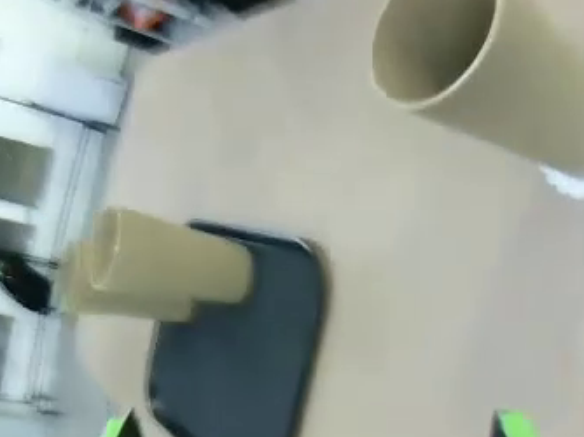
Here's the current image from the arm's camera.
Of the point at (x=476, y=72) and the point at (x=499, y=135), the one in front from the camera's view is the point at (x=476, y=72).
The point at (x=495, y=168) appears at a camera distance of 17.4 inches.
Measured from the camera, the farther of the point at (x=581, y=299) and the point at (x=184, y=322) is the point at (x=184, y=322).
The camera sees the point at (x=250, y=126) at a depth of 29.8 inches.
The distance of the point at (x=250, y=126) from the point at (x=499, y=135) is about 18.7 inches.
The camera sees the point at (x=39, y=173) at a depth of 164.4 inches.
